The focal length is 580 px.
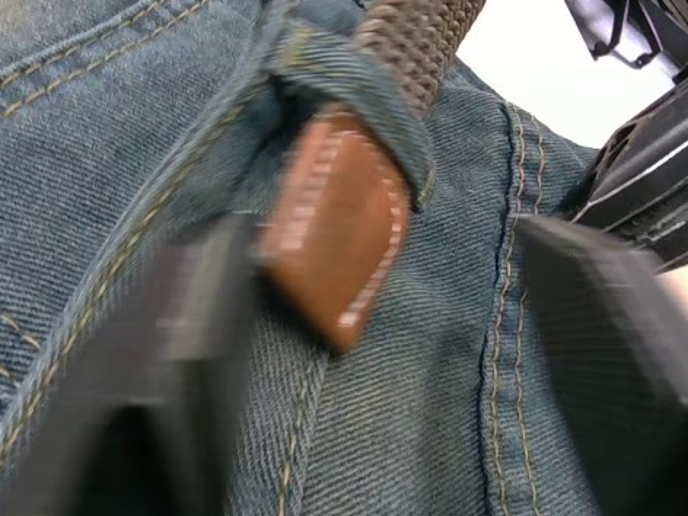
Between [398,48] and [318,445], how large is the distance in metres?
0.079

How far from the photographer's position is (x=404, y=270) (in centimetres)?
12.1

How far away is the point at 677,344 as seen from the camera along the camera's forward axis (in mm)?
62

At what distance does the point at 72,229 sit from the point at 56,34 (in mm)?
44

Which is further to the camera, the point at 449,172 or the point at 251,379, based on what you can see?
the point at 449,172

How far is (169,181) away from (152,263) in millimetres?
28

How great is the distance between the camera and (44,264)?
87 millimetres

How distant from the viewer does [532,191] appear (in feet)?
0.495

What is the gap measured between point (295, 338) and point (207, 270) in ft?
0.111

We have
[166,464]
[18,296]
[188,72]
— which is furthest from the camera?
[188,72]

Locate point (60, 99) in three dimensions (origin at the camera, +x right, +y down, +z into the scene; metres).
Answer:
(-0.051, -0.029, 0.102)

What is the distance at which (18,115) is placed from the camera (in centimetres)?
9.6

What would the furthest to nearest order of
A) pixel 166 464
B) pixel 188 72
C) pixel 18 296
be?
pixel 188 72, pixel 18 296, pixel 166 464

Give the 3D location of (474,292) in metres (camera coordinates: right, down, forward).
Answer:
(0.029, 0.007, 0.128)

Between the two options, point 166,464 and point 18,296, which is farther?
point 18,296

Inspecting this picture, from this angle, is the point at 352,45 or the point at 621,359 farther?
the point at 352,45

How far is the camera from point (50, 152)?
0.096 meters

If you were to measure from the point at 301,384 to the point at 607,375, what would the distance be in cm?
4.8

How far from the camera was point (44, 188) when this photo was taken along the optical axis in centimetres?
9.3

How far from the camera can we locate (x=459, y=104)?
0.160m

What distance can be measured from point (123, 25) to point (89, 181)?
42 millimetres

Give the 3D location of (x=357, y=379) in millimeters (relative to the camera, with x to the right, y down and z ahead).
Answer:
(2, 21, 103)

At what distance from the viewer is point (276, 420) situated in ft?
0.298
